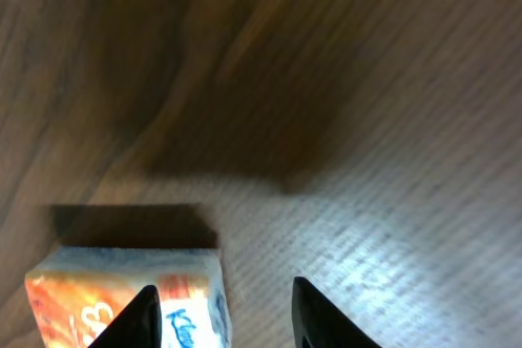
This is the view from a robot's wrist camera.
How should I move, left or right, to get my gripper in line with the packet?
To center on the packet, the arm must translate left.
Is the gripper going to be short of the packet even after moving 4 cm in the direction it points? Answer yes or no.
no
